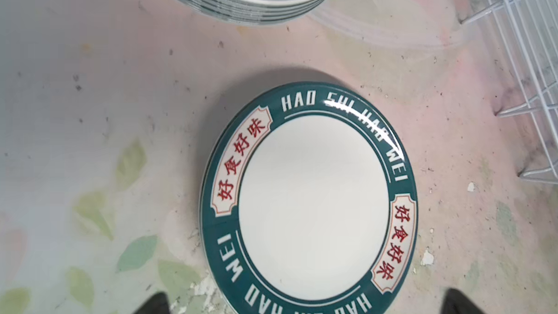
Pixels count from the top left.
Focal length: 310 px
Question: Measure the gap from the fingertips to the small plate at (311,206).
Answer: 16.2cm

